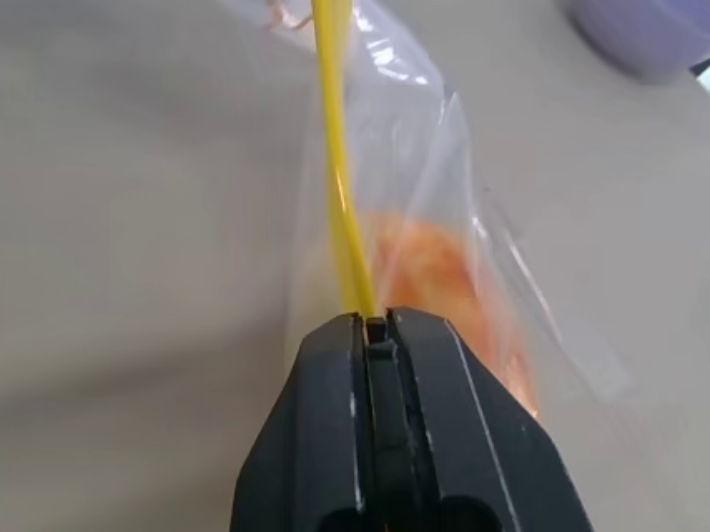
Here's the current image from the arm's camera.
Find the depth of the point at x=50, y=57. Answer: 20.4 cm
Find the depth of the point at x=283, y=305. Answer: 20.4 cm
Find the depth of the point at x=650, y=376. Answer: 29.4 cm
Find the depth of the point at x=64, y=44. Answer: 20.9 cm
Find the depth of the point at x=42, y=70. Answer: 19.9 cm
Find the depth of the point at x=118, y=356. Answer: 16.6 cm
